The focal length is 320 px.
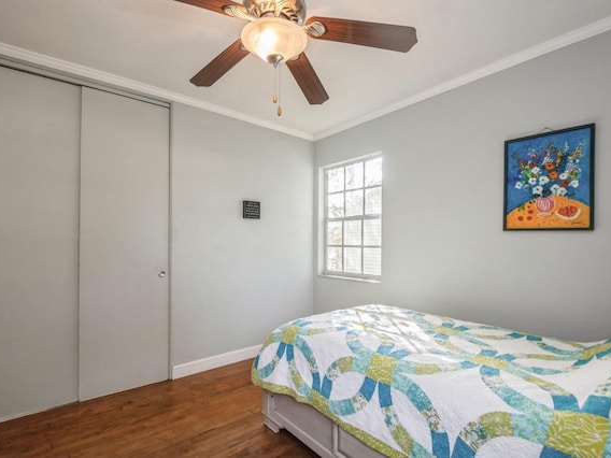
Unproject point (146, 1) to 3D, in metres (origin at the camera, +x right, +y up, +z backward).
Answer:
(-0.88, 1.26, -1.79)

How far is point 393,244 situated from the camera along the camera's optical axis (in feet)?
10.2

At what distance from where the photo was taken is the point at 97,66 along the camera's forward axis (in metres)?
2.49

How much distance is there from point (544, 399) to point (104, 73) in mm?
3397

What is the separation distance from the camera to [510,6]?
1.78 m

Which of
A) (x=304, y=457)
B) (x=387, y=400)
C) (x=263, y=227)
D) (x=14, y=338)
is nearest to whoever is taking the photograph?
(x=387, y=400)

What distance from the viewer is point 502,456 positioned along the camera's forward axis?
3.51ft

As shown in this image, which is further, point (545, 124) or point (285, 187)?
point (285, 187)

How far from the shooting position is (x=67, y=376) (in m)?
2.48

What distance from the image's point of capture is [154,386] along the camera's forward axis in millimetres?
2795

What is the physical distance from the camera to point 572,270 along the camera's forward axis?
2003 mm

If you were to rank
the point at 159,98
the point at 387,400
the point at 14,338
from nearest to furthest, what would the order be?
the point at 387,400 < the point at 14,338 < the point at 159,98

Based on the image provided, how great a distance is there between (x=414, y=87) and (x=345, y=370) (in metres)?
2.34

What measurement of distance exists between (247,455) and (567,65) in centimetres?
316

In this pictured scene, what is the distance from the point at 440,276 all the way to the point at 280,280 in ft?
5.74

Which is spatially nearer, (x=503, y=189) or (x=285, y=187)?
(x=503, y=189)

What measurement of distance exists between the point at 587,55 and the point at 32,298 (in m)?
4.09

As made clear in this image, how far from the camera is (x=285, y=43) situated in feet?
4.59

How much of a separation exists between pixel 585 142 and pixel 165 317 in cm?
343

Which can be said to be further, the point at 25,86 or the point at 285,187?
the point at 285,187

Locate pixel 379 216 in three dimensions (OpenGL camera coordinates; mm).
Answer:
(774, 130, -3330)

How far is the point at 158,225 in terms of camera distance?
2.90m

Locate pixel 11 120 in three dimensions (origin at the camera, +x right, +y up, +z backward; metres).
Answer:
(-2.08, 0.77, -2.32)
